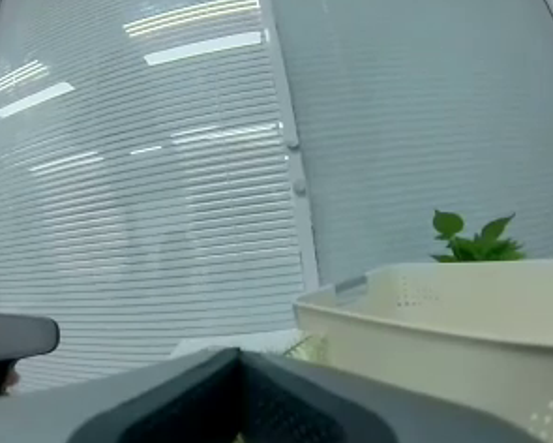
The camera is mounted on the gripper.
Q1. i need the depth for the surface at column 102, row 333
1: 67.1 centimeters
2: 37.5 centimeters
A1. 1

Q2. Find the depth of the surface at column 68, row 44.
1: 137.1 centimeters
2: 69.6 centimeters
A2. 2

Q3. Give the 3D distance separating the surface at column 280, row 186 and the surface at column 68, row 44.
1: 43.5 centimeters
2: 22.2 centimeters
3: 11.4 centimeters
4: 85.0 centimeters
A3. 4

